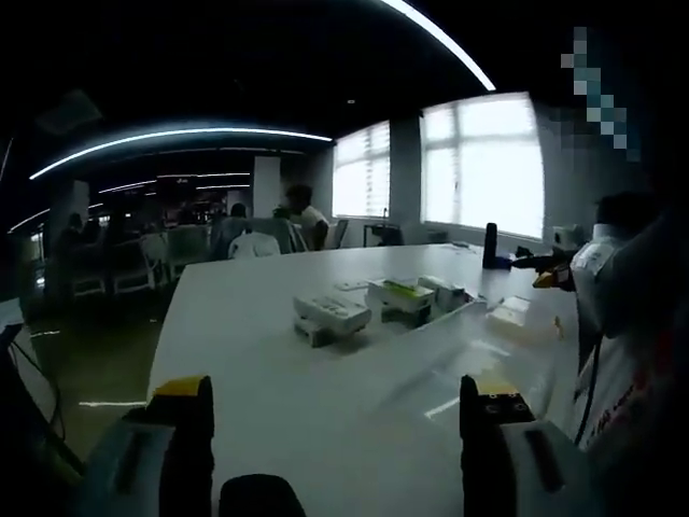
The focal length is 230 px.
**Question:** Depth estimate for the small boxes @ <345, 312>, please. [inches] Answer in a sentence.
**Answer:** Looking through the camera, the small boxes @ <345, 312> is about 13.3 in away.

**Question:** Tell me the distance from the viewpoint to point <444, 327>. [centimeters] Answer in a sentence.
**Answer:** The range from the camera to point <444, 327> is 40.1 cm.

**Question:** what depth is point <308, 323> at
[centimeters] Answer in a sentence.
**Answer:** Point <308, 323> sits 35.6 cm from the camera.

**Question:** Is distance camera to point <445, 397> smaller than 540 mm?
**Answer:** yes

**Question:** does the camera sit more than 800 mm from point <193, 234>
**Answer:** yes

